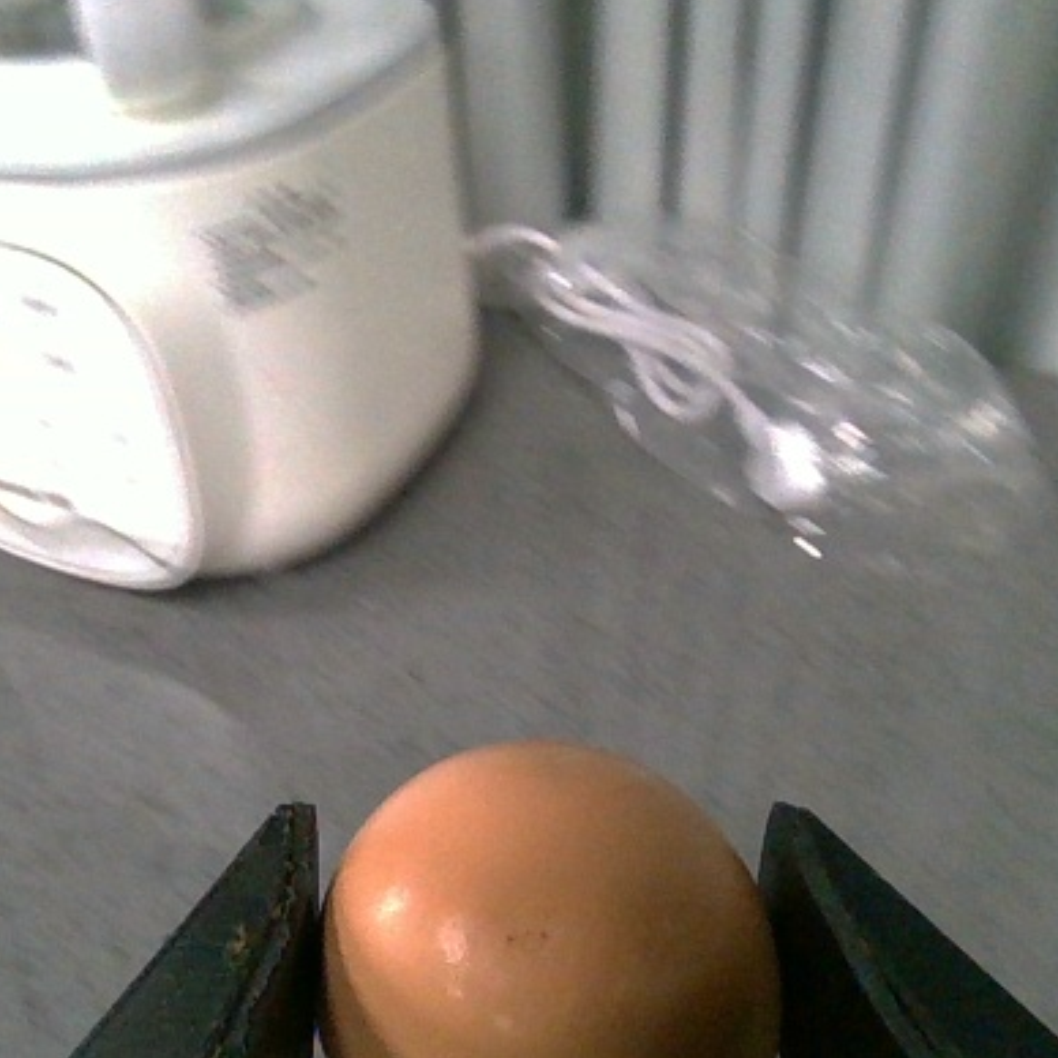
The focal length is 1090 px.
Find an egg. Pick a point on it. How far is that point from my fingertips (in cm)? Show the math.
Where the fingertips would meet: pixel (515, 847), depth ≈ 10.0 cm
Egg: pixel (552, 991), depth ≈ 8.2 cm
Forward = object depth - fingertip depth = 8.2 - 10.0 = -1.8 cm
Right of the fingertips ≈ 0.1 cm
Down from the fingertips ≈ 0.7 cm
Total distance = √(forward² + right² + down²) = √((-1.8)² + 0.1² + 0.7²) = 1.9 cm
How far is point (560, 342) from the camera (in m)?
0.553
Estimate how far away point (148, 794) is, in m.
0.363
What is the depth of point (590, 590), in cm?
41.9
